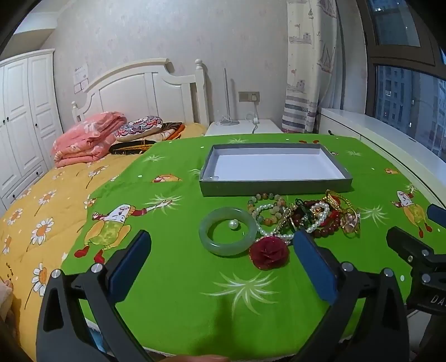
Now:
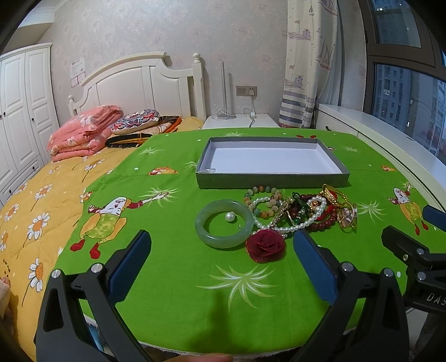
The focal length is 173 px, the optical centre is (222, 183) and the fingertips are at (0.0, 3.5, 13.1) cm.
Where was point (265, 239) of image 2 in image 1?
[269, 246]
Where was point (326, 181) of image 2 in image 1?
[329, 186]
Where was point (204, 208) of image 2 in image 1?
[207, 216]
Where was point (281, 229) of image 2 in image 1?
[285, 236]
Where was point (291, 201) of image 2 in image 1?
[294, 208]
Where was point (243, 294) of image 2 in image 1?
[246, 301]
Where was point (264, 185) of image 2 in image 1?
[267, 192]
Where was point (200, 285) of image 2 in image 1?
[204, 292]
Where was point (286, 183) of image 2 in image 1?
[289, 189]
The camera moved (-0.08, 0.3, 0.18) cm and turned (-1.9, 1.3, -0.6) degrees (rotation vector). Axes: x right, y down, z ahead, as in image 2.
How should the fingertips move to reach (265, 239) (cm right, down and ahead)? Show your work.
Match in image 1: (269, 246)
Lens distortion: small
Corrected for the turn = (269, 246) rotated by (1.9, -1.3, 0.6) degrees = (264, 240)
Parallax in x = 264 - 265 = -1 px, too small to triangulate
Depth: about 18.7 cm
Right of the camera: about 5.0 cm
Down from the camera: about 6.5 cm
Offset = (right, down, depth) - fingertips = (5.0, 6.5, 18.7) - (0.0, 3.5, 13.1) = (5.0, 3.0, 5.6) cm
Between the fingers? no
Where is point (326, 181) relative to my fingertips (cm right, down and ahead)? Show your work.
Match in image 1: (329, 186)
Lens distortion: too large to triangulate
Depth: about 27.7 cm
Right of the camera: about 19.3 cm
Down from the camera: about -0.3 cm
Offset = (right, down, depth) - fingertips = (19.3, -0.3, 27.7) - (0.0, 3.5, 13.1) = (19.3, -3.8, 14.6) cm
Between the fingers? no
